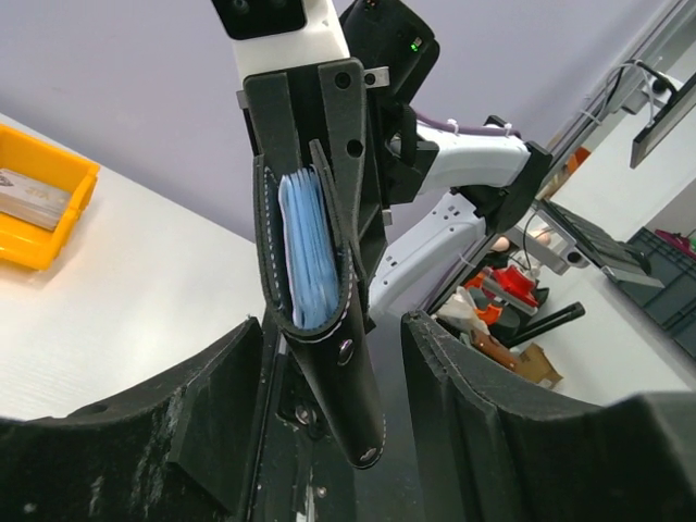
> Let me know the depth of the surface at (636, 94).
Roughly 67.1 centimeters.
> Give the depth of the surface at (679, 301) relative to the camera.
About 218.3 centimeters.
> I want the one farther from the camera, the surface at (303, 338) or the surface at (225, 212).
I think the surface at (225, 212).
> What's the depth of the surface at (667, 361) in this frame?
The depth is 211.7 centimeters.
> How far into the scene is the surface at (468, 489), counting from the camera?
Roughly 6.7 centimeters from the viewpoint.
